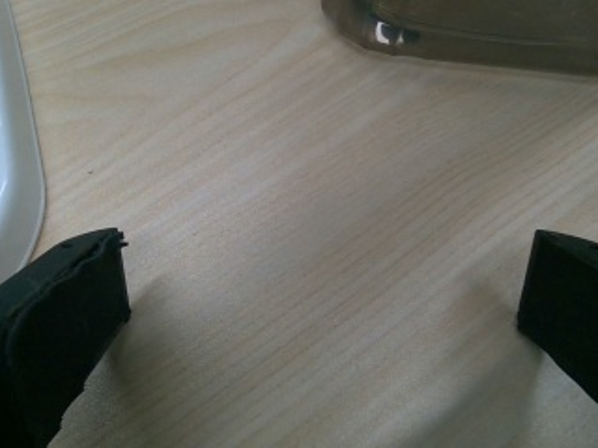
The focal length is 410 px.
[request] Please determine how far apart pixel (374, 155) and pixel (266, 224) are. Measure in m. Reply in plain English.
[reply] Around 0.038 m.
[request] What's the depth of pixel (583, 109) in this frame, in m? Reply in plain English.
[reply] I'd say 0.128 m.
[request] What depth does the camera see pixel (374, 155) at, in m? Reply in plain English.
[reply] Somewhere near 0.119 m.
